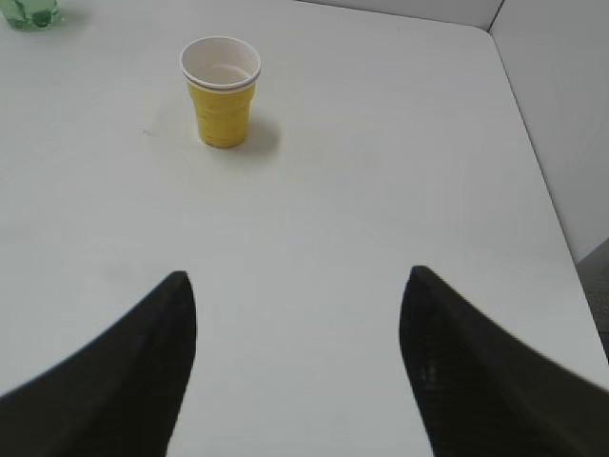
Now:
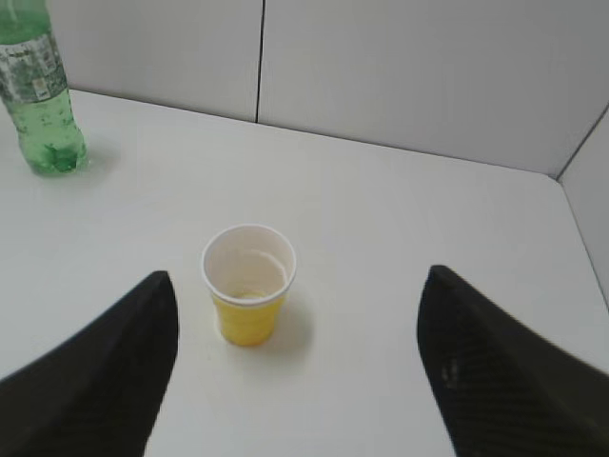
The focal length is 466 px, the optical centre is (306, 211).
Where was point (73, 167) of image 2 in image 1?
[48, 22]
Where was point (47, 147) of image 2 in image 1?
out of view
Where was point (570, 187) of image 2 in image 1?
[498, 37]
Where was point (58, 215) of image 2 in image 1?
[42, 59]
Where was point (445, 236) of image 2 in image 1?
[390, 73]
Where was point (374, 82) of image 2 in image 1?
out of view
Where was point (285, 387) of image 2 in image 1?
[258, 176]
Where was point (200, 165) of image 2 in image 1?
[167, 20]
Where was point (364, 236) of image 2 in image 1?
[320, 74]
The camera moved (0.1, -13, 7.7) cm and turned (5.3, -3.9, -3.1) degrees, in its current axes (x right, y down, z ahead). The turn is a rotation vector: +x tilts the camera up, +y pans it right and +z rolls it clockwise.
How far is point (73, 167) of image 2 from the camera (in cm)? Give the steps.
Same point in image 1: (48, 22)
Lens distortion: small
Without the rotation = (48, 22) rotated by (-5.3, 3.9, 3.1) degrees = (104, 64)
Shift in y = 64 − 167 = -103 px
Pixels from centre = 64 − 211 = -147 px
Depth = (focal length × move down − pixels from centre × move ahead) ÷ shift = (466 × (-13) − (-147) × 7.7) ÷ (-103) = (-6058 − (-1131.9)) ÷ (-103) = -4926.1 ÷ (-103) = 47.8 cm
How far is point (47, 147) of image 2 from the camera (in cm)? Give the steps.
Same point in image 1: out of view, so can't triangulate
Estimated depth ≈ 45.2 cm
